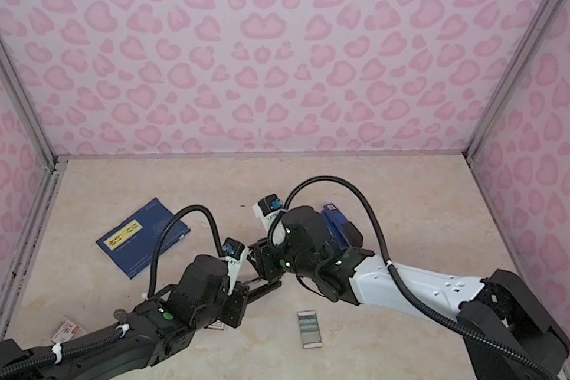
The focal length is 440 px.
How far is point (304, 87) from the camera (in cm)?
110.1
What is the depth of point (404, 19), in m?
0.97
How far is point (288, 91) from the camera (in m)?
1.11
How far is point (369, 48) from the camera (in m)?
1.02
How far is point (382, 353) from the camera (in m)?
0.89
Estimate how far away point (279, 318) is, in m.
0.93
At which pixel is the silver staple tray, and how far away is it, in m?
(308, 325), 0.915 m
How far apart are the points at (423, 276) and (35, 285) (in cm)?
81.3
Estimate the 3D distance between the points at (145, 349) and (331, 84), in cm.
78.8
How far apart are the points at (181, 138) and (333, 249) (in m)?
0.64
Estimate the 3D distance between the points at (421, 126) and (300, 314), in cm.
63.5
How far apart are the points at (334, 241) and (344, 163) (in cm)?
55.2
